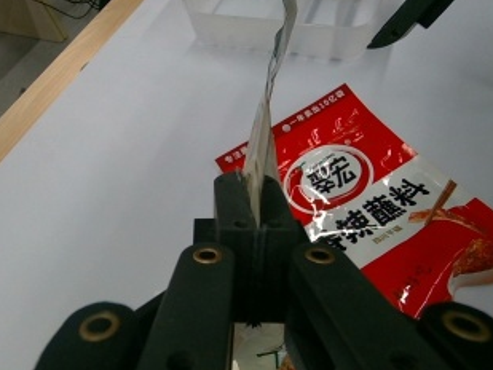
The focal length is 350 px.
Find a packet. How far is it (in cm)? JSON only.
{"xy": [429, 243], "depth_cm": 25.6}
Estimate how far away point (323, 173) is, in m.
0.323
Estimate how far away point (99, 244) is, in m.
0.328
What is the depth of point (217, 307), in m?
0.058
